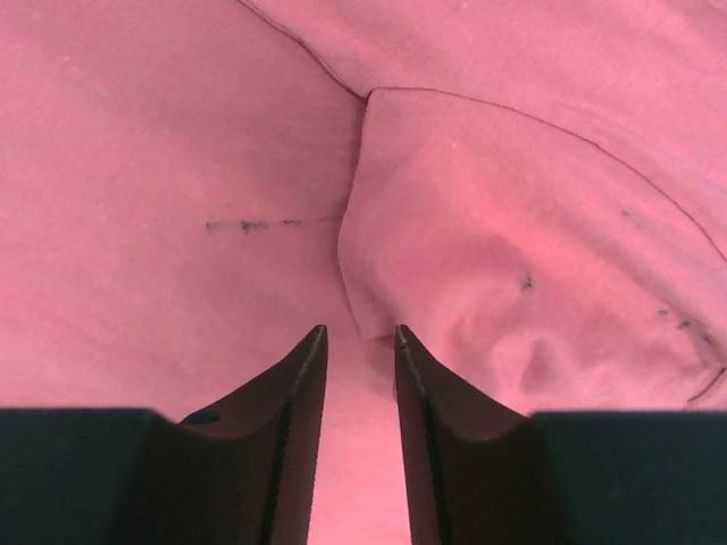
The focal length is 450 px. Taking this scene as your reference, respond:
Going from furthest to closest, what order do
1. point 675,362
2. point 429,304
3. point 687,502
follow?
1. point 675,362
2. point 429,304
3. point 687,502

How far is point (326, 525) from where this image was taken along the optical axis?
0.748 feet

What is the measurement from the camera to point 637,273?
194 mm

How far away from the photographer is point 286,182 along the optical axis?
0.167 meters

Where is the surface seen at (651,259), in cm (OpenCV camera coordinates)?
(12.5, -0.8, 19.2)

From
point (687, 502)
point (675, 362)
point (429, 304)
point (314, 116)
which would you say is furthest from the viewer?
point (675, 362)

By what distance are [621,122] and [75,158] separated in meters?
0.201

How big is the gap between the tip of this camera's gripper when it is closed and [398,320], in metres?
0.038

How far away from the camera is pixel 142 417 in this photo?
34 mm

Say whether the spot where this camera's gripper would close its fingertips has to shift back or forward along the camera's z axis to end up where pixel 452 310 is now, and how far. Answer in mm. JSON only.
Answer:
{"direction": "forward", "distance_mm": 37}

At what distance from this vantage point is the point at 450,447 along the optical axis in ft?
0.155

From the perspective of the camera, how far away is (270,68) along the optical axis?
15.2cm

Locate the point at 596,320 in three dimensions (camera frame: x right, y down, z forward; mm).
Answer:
(105, 19, 199)

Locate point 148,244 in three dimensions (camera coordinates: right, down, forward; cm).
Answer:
(-8.3, -1.3, 17.0)

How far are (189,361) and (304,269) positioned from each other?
0.065 meters

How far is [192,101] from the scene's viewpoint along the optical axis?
154mm

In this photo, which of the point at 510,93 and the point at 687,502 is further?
the point at 510,93

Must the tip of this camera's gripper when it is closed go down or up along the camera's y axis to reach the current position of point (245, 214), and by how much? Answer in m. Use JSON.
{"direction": "up", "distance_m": 0.043}

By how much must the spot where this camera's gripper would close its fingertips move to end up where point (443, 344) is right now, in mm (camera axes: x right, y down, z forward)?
(35, 9, 41)

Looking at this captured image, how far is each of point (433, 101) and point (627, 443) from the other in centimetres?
14.7

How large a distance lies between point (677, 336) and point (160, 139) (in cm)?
23.7

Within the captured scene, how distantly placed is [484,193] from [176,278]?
0.125 m

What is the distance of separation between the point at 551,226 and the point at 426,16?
91 millimetres

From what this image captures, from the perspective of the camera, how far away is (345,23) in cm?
14.7

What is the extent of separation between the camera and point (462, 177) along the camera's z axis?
169 mm

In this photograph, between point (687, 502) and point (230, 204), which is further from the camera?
point (230, 204)

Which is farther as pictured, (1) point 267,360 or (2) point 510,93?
(1) point 267,360
